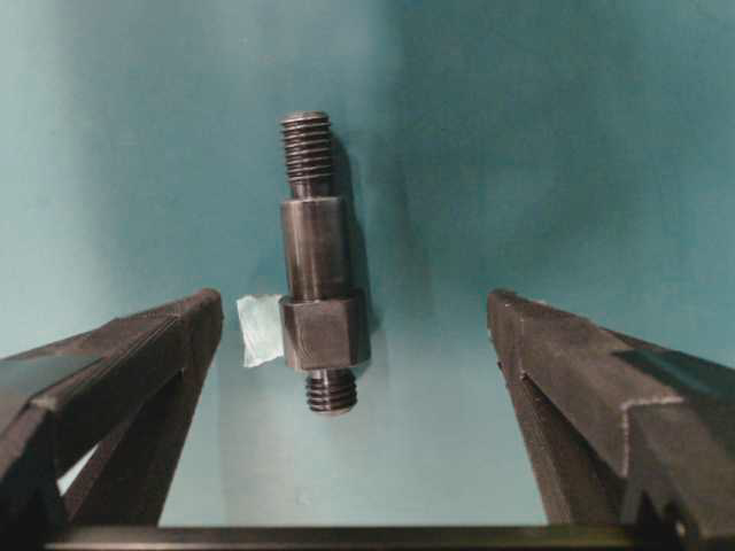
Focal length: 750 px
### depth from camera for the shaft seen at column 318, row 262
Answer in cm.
15.8

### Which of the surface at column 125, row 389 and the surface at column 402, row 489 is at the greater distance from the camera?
surface at column 402, row 489

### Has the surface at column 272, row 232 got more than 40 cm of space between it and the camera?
no

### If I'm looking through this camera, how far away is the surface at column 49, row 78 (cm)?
16.0

